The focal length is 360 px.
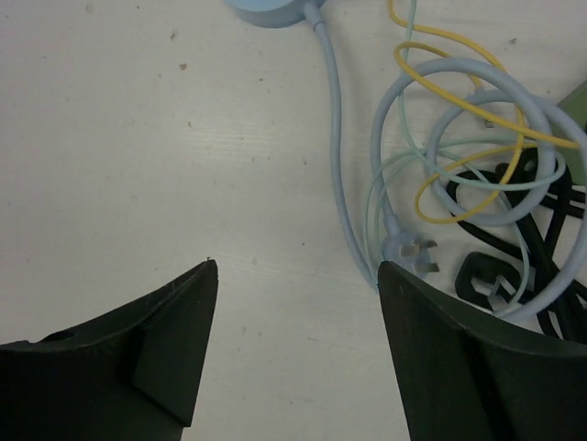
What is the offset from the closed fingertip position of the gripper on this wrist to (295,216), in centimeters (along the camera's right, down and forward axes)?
(-0.3, -2.6, 14.2)

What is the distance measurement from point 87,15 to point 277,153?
0.214m

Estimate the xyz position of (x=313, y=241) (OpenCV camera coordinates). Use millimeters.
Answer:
(10, 12, 290)

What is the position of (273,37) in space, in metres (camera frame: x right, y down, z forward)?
(-0.021, -0.144, 0.274)

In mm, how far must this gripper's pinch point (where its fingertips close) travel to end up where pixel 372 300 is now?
153

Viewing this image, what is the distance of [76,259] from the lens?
36.1cm

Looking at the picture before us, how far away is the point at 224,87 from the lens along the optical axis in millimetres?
291

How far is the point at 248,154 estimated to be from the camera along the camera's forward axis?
0.294 m

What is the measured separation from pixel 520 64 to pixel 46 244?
44.7 centimetres

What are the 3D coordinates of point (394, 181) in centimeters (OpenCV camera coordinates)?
(6.9, -3.3, 26.7)

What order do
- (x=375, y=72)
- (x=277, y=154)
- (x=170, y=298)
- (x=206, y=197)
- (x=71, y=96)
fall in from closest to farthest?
(x=170, y=298) < (x=375, y=72) < (x=277, y=154) < (x=206, y=197) < (x=71, y=96)

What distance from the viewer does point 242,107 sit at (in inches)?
11.38

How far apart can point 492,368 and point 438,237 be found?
0.214 m

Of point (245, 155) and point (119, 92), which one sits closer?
point (245, 155)

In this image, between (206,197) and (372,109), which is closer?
(372,109)

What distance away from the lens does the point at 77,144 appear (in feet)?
1.110

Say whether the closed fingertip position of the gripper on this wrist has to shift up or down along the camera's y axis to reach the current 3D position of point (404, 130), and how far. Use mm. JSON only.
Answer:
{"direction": "up", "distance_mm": 86}

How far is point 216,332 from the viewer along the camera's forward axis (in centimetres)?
32.6

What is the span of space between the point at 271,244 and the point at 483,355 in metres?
0.243

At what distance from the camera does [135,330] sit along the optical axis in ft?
0.256

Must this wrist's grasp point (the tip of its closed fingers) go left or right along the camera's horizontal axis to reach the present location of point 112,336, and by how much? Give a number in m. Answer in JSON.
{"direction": "left", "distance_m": 0.036}

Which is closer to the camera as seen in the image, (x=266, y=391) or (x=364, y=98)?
(x=364, y=98)

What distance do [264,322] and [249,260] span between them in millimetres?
56

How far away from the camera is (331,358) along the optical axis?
0.302m

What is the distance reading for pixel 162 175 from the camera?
0.318 m

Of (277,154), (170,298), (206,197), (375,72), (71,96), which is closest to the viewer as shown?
(170,298)

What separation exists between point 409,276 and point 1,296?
0.467 m
